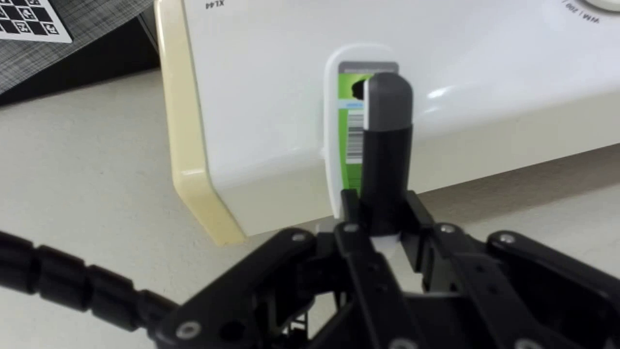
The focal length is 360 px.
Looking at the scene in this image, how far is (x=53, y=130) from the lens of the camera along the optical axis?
1.861ft

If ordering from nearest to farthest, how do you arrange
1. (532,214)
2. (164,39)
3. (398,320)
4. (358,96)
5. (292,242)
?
(398,320)
(292,242)
(358,96)
(164,39)
(532,214)

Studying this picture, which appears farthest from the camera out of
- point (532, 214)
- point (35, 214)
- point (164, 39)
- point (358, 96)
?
point (35, 214)

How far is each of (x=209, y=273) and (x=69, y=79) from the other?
0.448m

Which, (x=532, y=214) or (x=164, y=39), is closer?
(x=164, y=39)

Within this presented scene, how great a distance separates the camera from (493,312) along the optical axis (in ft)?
0.261

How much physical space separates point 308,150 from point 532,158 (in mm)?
169

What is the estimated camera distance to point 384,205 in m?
0.148

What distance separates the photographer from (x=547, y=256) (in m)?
0.111

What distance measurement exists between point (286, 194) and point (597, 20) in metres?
0.224

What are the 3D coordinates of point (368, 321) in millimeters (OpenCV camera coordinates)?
(12, 31, 76)

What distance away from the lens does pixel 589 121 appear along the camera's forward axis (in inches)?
9.28

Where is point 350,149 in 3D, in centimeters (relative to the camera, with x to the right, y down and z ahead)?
(1.8, -1.3, 17.0)

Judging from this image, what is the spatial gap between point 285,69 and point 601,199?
371 mm

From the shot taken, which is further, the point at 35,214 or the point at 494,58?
the point at 35,214

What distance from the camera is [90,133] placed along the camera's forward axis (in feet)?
1.812

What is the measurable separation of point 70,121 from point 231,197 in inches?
19.88

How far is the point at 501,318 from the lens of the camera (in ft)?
0.252

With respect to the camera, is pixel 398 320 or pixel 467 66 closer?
pixel 398 320

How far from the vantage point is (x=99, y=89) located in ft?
1.991

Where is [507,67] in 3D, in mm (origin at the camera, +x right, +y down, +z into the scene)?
(119, -67, 218)

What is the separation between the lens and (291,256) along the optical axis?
0.358ft

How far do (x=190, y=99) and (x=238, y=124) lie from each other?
35 mm
